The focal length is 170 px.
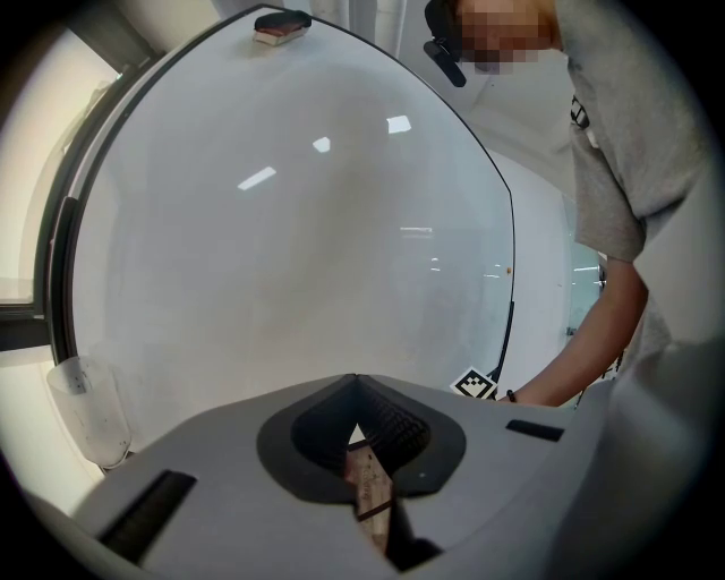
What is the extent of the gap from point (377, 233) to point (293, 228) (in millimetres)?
117

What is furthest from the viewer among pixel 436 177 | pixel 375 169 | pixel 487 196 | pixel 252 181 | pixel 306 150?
pixel 487 196

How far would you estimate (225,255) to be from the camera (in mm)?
148

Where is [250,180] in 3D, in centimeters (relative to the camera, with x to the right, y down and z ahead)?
(-12.0, -12.0, 14.9)

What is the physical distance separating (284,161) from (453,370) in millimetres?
557

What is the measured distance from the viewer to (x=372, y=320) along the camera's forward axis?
0.249m

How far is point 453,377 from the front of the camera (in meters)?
0.411

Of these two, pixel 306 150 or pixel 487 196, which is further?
pixel 487 196

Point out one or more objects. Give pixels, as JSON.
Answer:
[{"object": "board eraser", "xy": [281, 25]}]

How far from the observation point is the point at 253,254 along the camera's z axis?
6.37 inches

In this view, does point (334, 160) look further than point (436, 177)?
No

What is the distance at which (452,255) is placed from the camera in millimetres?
346

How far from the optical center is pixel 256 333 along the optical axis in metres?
0.170

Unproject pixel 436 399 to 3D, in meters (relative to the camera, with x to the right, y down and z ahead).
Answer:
(0.035, 0.051, 0.068)

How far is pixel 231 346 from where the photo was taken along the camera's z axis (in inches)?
6.15

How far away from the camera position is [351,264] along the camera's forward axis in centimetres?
22.4

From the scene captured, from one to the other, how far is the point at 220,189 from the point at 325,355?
0.763ft

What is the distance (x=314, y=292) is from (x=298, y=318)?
0.119 feet
